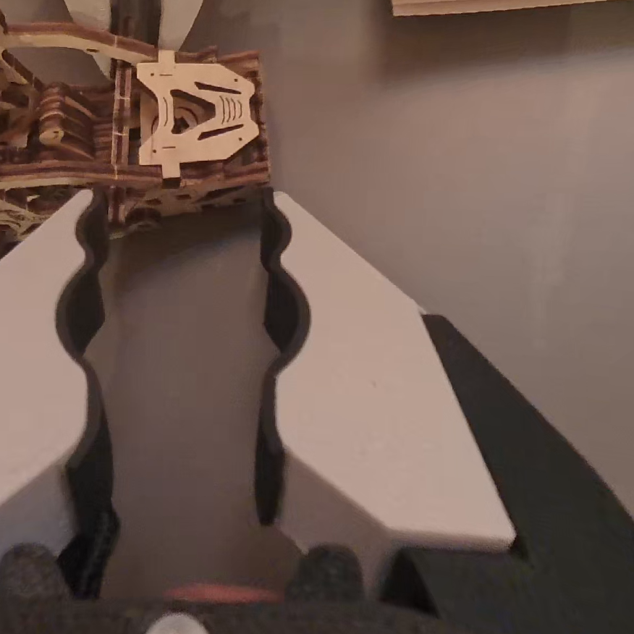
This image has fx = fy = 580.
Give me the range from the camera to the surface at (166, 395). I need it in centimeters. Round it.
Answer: 15 cm
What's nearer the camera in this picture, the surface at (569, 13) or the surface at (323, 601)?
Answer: the surface at (323, 601)
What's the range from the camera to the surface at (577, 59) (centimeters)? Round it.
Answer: 16 cm
